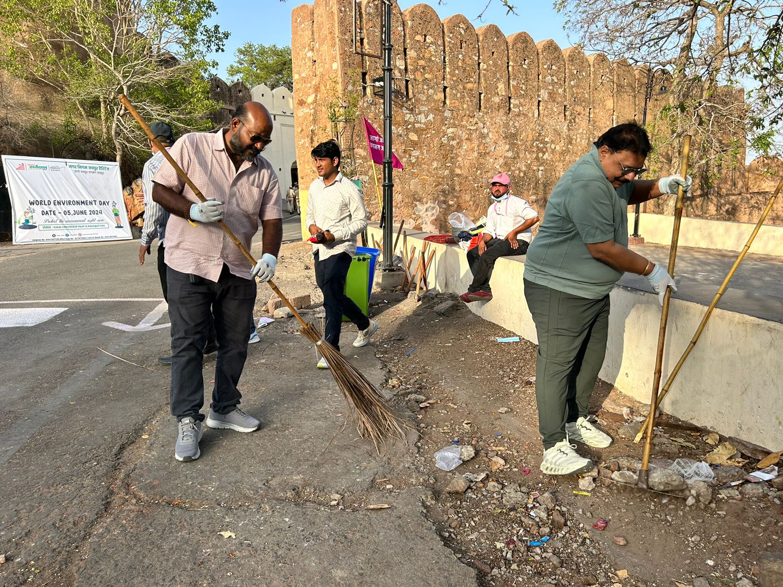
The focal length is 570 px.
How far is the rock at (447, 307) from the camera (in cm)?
625.0
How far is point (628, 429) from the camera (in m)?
3.33
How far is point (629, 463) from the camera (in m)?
2.99
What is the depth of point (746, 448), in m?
2.94
